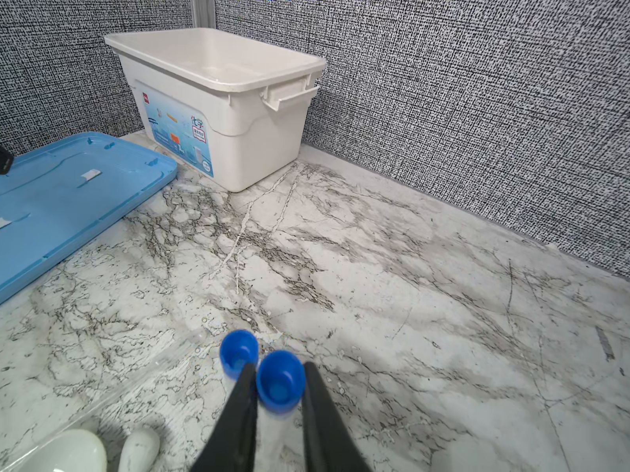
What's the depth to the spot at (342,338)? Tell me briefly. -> Looking through the camera, the spot at (342,338) is about 29.5 centimeters away.
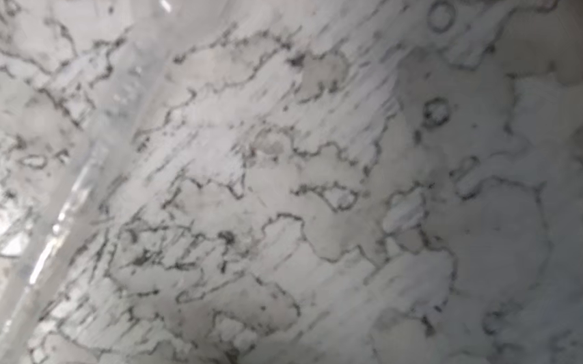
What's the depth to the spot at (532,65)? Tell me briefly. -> Looking through the camera, the spot at (532,65) is about 9.6 centimeters away.
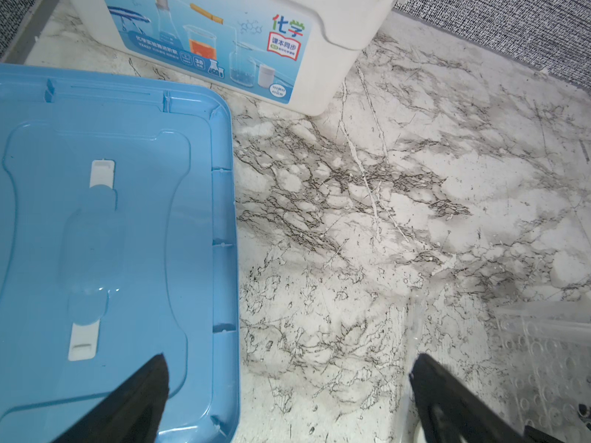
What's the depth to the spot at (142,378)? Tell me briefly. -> Looking through the camera, the spot at (142,378) is about 7.5 centimeters away.
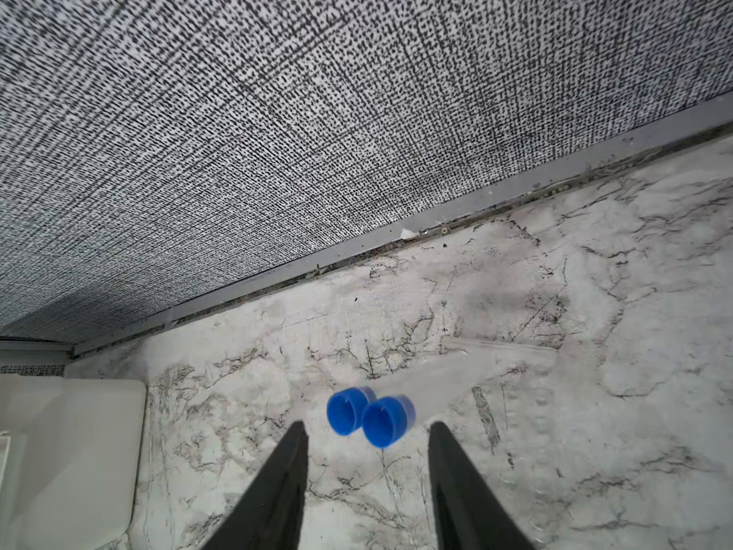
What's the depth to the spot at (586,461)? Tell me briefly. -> Looking through the camera, the spot at (586,461) is about 21.0 centimeters away.
